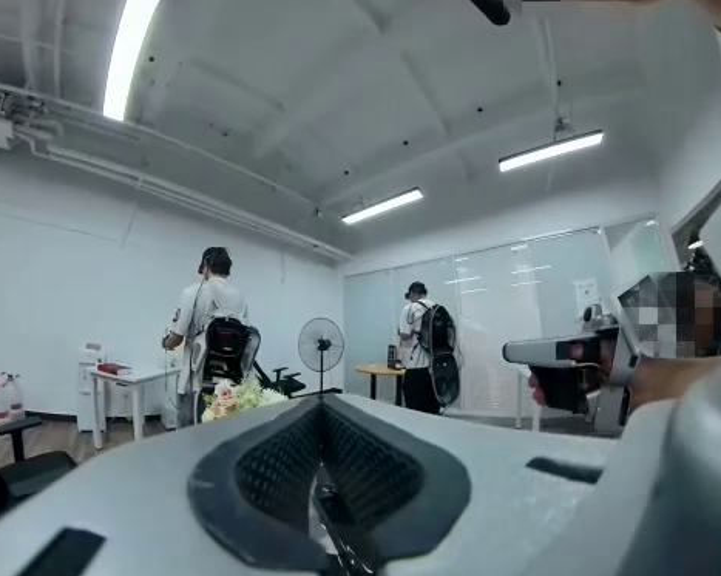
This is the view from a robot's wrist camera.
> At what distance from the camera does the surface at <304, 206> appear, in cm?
403.1cm
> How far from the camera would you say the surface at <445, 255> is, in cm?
374.5cm
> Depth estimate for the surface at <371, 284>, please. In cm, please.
445.1cm
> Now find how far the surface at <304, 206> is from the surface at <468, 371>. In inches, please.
150.9in
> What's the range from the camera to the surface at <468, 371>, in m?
3.290m
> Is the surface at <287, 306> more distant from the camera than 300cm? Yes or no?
Yes
